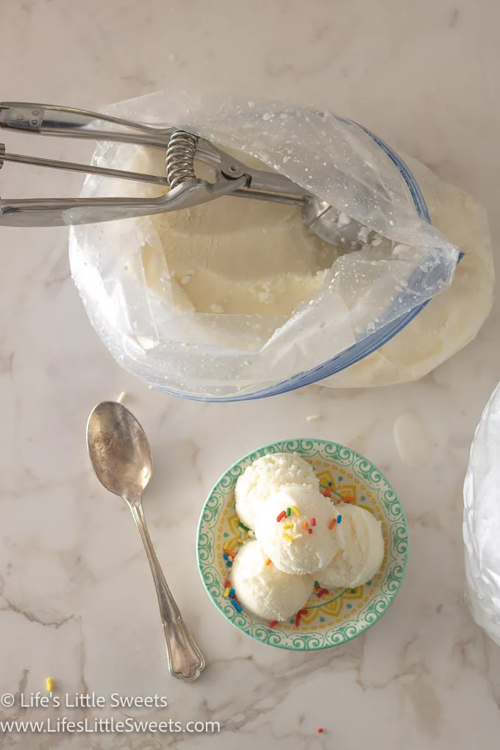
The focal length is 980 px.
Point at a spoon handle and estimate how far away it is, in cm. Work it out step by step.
Location: (170, 612)
Edge pixels: (132, 500), (191, 679)
Apparent size = sqrt((191 - 132)**2 + (679 - 500)**2) = 188 px
Real size ~ 9.9 cm
Distance = focal length * real size / apparent size = 980 * 9.9 / 188 = 51.6 cm
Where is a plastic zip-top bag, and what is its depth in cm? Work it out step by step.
Location: (259, 334)
Edge pixels: (79, 290), (432, 226)
Apparent size = sqrt((432 - 79)**2 + (290 - 226)**2) = 359 px
Real size ~ 18.3 cm
Distance = focal length * real size / apparent size = 980 * 18.3 / 359 = 50.0 cm
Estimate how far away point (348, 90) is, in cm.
58.5
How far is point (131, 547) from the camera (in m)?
0.537
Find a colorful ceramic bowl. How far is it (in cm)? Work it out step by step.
Location: (338, 603)
Edge pixels: (212, 600), (398, 504)
Apparent size = sqrt((398 - 212)**2 + (600 - 504)**2) = 209 px
Real size ~ 10.8 cm
Distance = focal length * real size / apparent size = 980 * 10.8 / 209 = 50.6 cm
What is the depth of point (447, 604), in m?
0.519
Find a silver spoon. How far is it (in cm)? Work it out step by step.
Location: (129, 484)
Edge pixels: (103, 401), (190, 680)
Apparent size = sqrt((190 - 103)**2 + (680 - 401)**2) = 292 px
Real size ~ 16.0 cm
Distance = focal length * real size / apparent size = 980 * 16.0 / 292 = 53.7 cm
